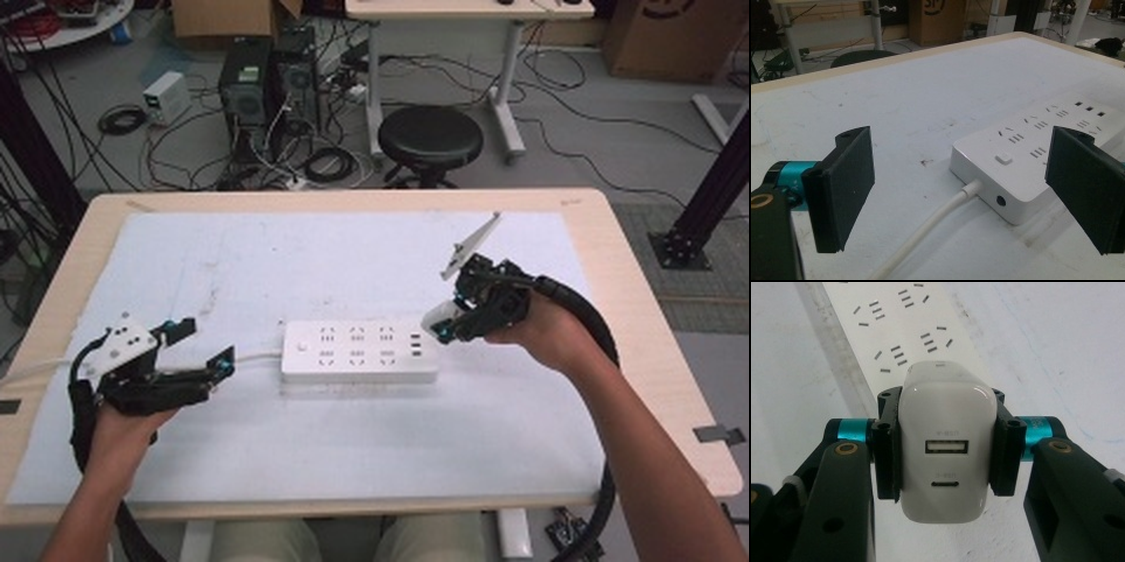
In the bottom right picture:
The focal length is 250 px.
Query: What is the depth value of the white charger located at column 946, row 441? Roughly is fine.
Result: The camera is 9 centimetres from the white charger located at column 946, row 441.
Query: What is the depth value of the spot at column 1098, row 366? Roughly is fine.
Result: The camera is 24 centimetres from the spot at column 1098, row 366.
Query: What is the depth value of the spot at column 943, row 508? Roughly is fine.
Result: The camera is 10 centimetres from the spot at column 943, row 508.
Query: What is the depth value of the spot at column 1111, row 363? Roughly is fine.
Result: The camera is 24 centimetres from the spot at column 1111, row 363.
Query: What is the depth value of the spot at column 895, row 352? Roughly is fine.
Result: The camera is 19 centimetres from the spot at column 895, row 352.
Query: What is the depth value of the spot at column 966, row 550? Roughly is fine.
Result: The camera is 20 centimetres from the spot at column 966, row 550.
